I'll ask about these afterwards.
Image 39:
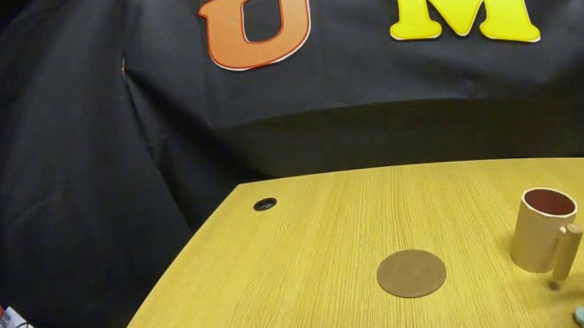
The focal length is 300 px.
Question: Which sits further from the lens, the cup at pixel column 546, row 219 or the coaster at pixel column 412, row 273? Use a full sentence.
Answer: When the coaster at pixel column 412, row 273 and the cup at pixel column 546, row 219 are compared by camera distance, the farther is the coaster.

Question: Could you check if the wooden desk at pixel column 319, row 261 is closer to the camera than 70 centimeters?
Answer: yes

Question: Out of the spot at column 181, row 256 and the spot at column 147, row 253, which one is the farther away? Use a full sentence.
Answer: Between the spot at column 181, row 256 and the spot at column 147, row 253, the greater distance from the camera belongs to the spot at column 147, row 253.

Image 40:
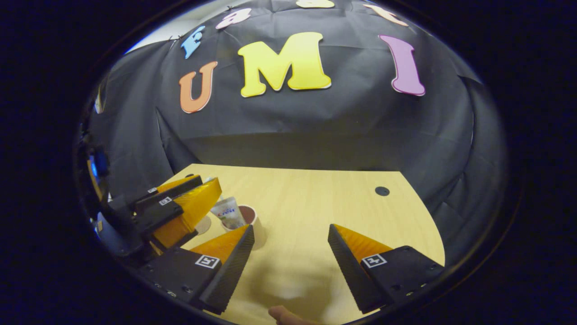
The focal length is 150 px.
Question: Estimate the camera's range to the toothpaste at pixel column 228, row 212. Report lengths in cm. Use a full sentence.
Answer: The range from the camera to the toothpaste at pixel column 228, row 212 is 20.3 centimeters.

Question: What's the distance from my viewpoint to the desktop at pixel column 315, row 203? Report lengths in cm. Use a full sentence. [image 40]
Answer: Along the camera's viewing axis, the desktop at pixel column 315, row 203 is 40.8 centimeters out.

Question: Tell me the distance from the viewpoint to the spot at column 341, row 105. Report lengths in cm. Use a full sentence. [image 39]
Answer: The distance between the lens and the spot at column 341, row 105 is 59.1 centimeters.

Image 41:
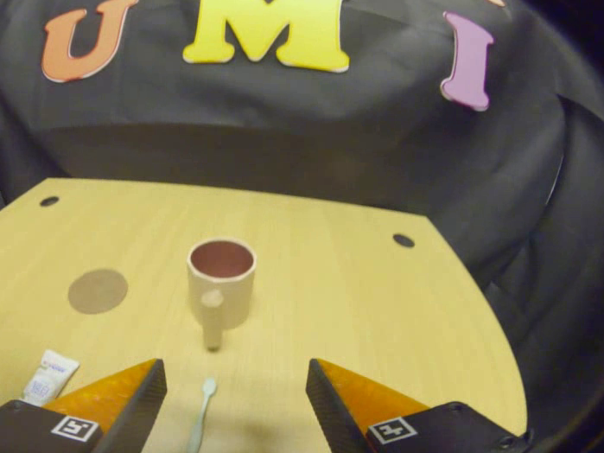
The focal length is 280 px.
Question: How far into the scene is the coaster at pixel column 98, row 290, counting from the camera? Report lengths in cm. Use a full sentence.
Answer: The image puts the coaster at pixel column 98, row 290 at a depth of 31.0 centimeters.

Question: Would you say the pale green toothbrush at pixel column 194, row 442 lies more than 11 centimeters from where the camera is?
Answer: yes

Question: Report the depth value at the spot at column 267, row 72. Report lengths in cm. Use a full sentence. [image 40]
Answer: From the lens, the spot at column 267, row 72 is about 42.6 centimeters away.

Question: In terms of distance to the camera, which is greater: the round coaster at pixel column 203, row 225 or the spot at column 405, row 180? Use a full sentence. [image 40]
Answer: Comparing the spot at column 405, row 180 and the round coaster at pixel column 203, row 225, the more distant object is the spot at column 405, row 180.

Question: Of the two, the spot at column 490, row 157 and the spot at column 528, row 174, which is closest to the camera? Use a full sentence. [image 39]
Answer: Of the spot at column 490, row 157 and the spot at column 528, row 174, the shallower in depth is the spot at column 528, row 174.

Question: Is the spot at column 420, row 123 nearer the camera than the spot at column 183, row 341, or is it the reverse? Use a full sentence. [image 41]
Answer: Weighing the spot at column 420, row 123 against the spot at column 183, row 341 for camera distance, the nearer is the spot at column 183, row 341.

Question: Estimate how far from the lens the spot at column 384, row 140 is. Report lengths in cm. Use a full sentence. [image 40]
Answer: Along the camera's viewing axis, the spot at column 384, row 140 is 43.5 centimeters out.

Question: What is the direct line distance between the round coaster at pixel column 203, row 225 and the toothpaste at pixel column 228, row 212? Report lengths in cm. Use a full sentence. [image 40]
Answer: The round coaster at pixel column 203, row 225 and the toothpaste at pixel column 228, row 212 are 22.8 centimeters apart.

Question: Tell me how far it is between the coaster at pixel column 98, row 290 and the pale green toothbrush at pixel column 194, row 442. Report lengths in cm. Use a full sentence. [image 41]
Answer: The estimated distance from the pale green toothbrush at pixel column 194, row 442 to the coaster at pixel column 98, row 290 is 27.7 centimeters.

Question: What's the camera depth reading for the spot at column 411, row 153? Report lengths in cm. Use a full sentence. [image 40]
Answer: The image puts the spot at column 411, row 153 at a depth of 41.8 centimeters.

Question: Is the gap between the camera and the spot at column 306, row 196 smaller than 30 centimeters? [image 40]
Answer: no

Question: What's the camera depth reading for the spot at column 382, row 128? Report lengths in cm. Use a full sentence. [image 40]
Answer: In camera coordinates, the spot at column 382, row 128 has a depth of 41.1 centimeters.

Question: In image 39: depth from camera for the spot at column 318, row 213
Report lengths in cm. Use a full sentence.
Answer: By my estimate, the spot at column 318, row 213 is 46.7 centimeters from the camera.

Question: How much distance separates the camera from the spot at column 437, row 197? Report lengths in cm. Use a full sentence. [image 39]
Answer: Along the camera's viewing axis, the spot at column 437, row 197 is 40.5 centimeters out.

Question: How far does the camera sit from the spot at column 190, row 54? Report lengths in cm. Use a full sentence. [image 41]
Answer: Relative to the camera, the spot at column 190, row 54 sits at a depth of 45.6 centimeters.

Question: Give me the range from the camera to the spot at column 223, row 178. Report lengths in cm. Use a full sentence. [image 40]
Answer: From the lens, the spot at column 223, row 178 is about 58.1 centimeters away.

